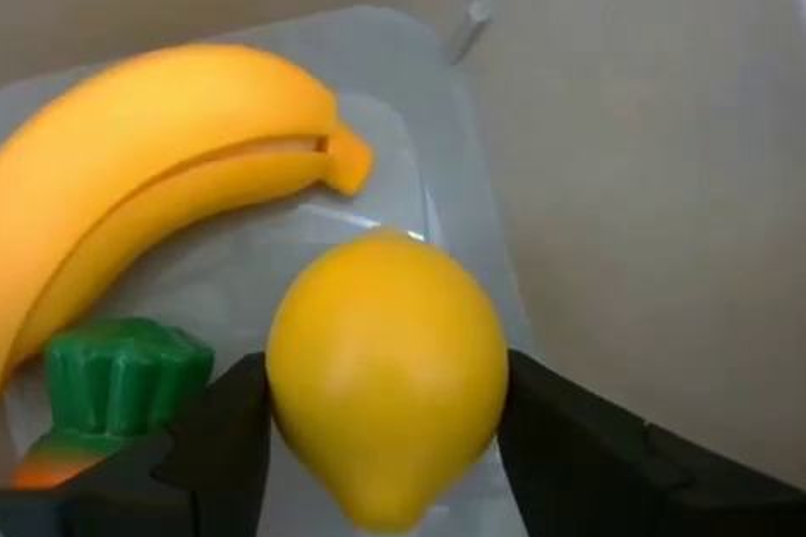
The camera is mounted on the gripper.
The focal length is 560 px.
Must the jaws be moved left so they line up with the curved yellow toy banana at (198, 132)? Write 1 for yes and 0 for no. 1
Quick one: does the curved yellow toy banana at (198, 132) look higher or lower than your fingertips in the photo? higher
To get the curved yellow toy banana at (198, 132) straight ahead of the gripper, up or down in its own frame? up
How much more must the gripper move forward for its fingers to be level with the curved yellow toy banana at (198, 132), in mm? 9 millimetres
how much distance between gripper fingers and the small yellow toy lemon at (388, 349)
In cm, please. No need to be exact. 3 centimetres
